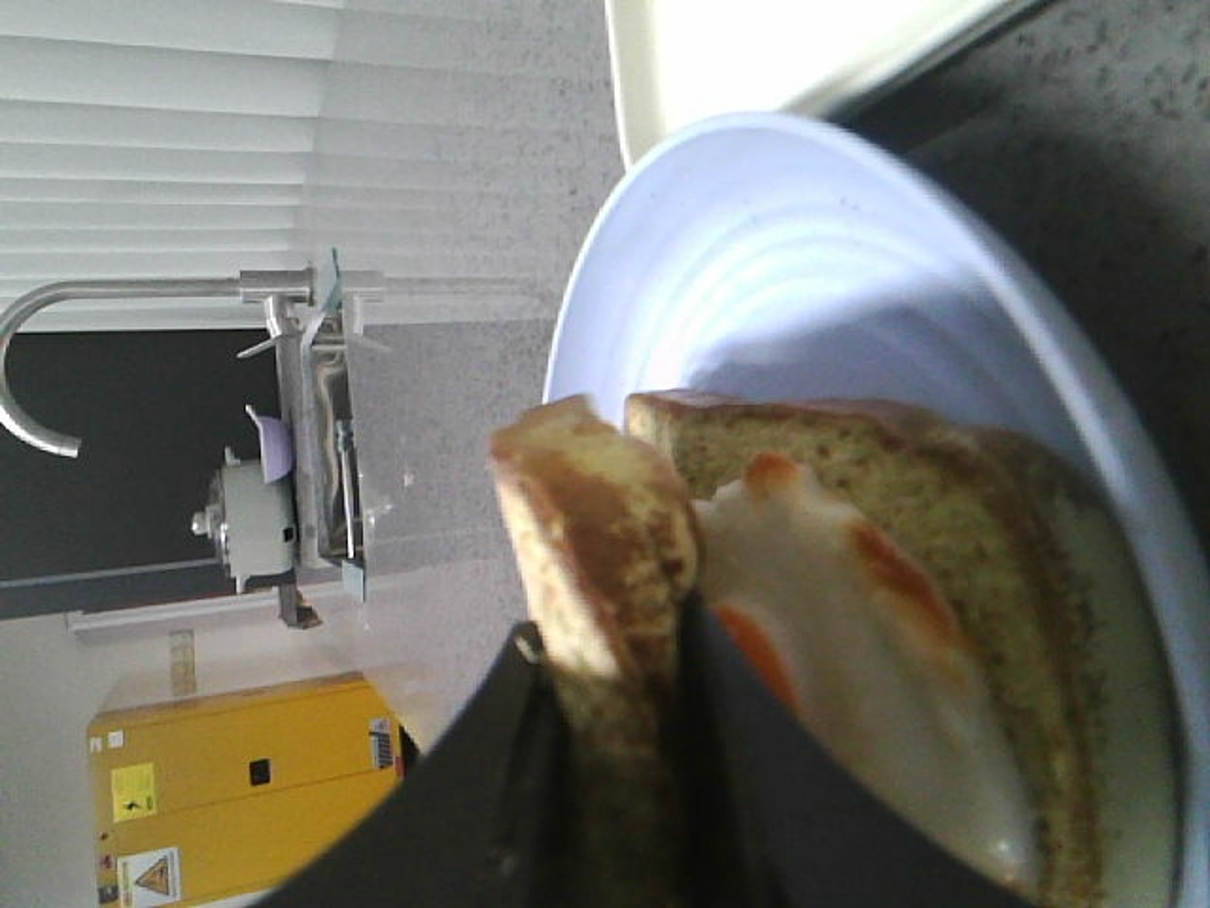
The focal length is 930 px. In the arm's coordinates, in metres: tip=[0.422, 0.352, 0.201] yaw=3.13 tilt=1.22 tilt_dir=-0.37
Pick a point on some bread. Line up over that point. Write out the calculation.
Bread: at (955, 492)
Spot straight below the gripper: (902, 651)
Error right in the image ≈ 0.003 m
Error up in the image ≈ 0.022 m
Image right, in the arm's axes = (cos(yaw), sin(yaw)) = (cos(3.13), sin(3.13)) = (-1.000, 0.012)
Image up, in the arm's axes = (-sin(yaw), cos(yaw)) = (-0.012, -1.000)
Move = error right × image right + error up × image up = 0.003 × (-1.000, 0.012) + 0.022 × (-0.012, -1.000) = (-0.003, -0.022) m
Target = tip + move = (0.422, 0.352) + (-0.003, -0.022) = (0.419, 0.330) m
Length of the move = √((-0.003)² + (-0.022)²) = 0.022 m
Lined up before the move (within 0.02 m)? 0.022 ≥ 0.02, so no
